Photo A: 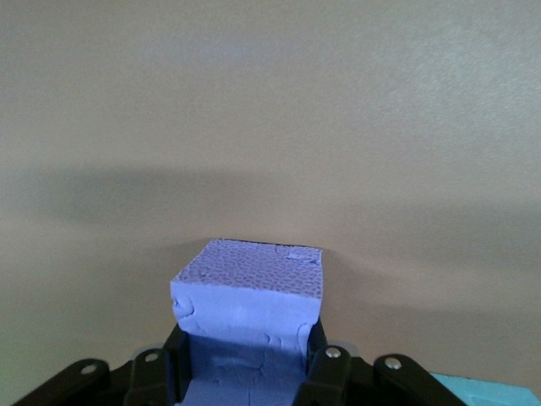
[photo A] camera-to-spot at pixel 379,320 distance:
19.0 centimetres
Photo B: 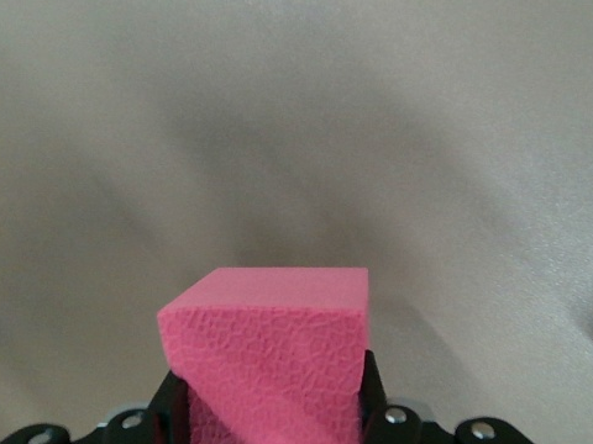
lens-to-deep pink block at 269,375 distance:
13.4 centimetres
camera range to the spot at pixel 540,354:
20.3 centimetres
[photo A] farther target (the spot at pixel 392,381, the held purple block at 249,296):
the held purple block at 249,296
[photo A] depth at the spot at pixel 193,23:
16.8 centimetres
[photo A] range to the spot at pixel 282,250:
17.2 centimetres
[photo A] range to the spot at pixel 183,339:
12.8 centimetres
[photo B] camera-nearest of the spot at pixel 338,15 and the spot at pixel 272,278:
the spot at pixel 272,278
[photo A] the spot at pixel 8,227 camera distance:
20.6 centimetres
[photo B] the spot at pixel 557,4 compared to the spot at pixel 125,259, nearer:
the spot at pixel 557,4
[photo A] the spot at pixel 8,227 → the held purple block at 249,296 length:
18.0 centimetres
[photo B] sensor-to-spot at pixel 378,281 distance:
22.0 centimetres
